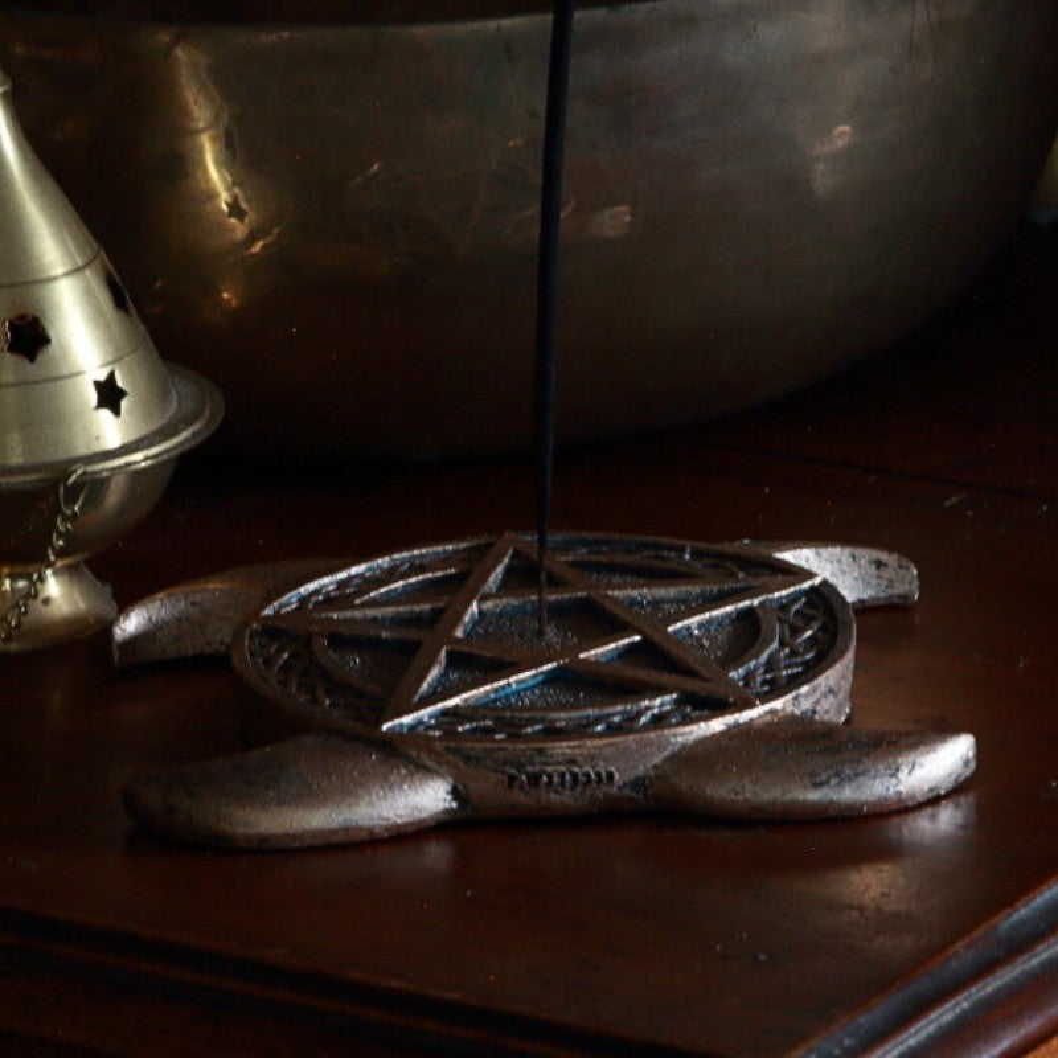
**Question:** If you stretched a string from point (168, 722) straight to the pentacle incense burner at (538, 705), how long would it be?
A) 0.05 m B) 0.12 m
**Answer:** A)

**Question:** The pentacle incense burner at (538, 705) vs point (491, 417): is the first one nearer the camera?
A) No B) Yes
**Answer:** B)

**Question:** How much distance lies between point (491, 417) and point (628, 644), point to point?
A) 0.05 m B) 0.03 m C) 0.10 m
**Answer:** C)

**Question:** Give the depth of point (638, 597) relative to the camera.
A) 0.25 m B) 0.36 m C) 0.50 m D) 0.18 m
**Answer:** C)

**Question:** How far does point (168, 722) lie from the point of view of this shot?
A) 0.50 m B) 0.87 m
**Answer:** A)

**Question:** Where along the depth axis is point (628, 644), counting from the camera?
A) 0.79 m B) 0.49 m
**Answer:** B)

